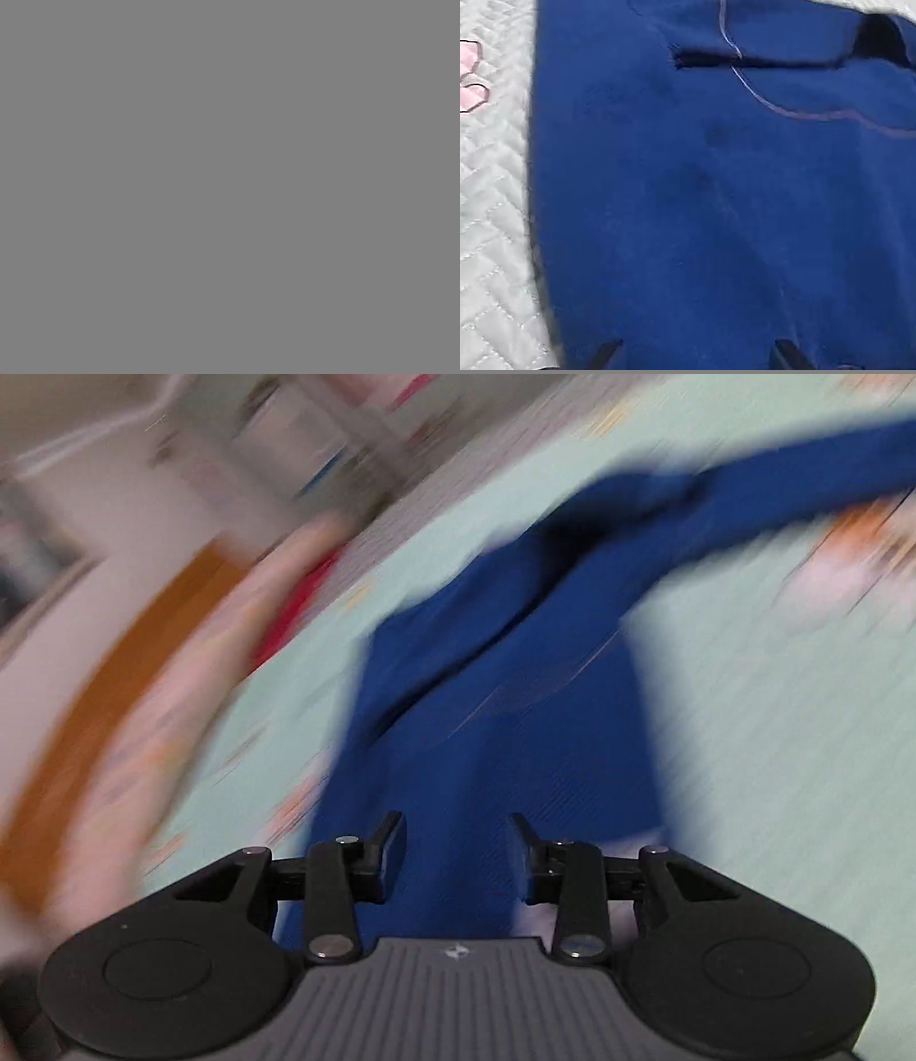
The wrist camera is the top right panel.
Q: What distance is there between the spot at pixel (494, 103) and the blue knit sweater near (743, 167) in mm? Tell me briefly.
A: Looks like 162 mm.
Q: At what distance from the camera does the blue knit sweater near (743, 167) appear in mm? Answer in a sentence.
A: It's roughly 305 mm from the lens.
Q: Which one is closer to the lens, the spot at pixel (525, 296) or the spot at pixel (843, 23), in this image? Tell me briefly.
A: Closer: the spot at pixel (525, 296)
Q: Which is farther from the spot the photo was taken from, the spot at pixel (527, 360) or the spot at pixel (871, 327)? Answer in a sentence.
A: It's the spot at pixel (871, 327).
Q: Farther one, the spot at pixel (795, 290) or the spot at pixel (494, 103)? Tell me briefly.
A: the spot at pixel (494, 103)
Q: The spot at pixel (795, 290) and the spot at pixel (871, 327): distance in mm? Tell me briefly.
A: Looks like 43 mm.
